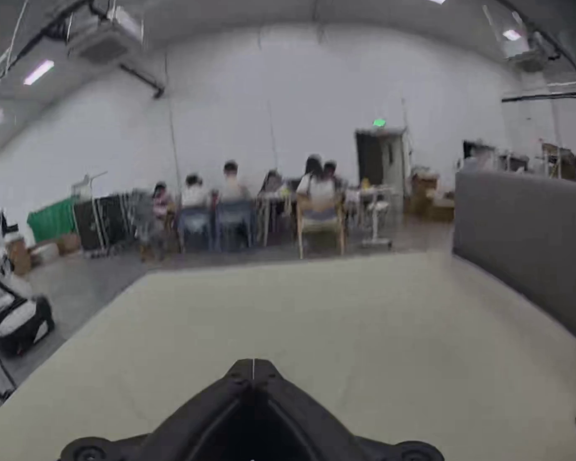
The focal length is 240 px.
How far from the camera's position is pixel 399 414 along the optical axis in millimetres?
373

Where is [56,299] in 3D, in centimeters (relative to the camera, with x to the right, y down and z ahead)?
(-313.6, 84.2, 206.5)

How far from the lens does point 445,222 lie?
4.663 metres

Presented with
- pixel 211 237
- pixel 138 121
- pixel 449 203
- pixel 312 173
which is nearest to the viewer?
pixel 312 173

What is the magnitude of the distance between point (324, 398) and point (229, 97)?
6.436 meters

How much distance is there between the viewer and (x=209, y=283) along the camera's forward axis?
1157 mm

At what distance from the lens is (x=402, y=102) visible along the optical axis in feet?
18.324

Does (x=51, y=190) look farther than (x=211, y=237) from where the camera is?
Yes

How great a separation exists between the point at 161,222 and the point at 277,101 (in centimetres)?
413.3

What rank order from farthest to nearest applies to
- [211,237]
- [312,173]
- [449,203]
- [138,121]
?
[138,121] > [449,203] > [211,237] > [312,173]

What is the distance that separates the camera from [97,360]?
0.531 meters

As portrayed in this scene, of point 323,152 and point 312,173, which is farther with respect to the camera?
point 323,152

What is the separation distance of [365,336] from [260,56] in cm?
673.1

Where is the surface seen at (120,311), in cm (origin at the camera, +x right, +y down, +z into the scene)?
(-77.6, 36.6, 87.3)

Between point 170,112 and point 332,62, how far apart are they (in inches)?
175.30

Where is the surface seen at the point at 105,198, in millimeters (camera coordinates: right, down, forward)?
(-3935, -833, 4147)

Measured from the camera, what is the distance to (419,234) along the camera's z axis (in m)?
3.744

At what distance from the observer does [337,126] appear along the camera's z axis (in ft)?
18.684

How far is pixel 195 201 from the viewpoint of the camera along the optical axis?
3.214 m

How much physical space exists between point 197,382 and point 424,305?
0.819 metres

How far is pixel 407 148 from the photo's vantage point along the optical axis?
19.273 ft

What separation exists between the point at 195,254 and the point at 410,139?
610.5 centimetres

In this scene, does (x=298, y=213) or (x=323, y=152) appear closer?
(x=298, y=213)
